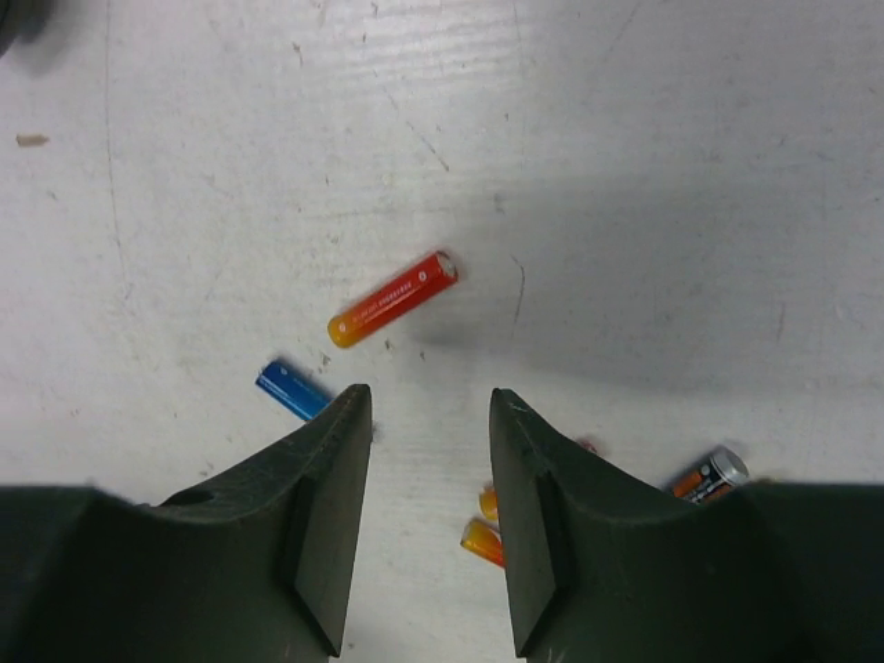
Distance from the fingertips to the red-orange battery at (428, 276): 3.3 cm.
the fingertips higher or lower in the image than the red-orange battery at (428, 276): Lower.
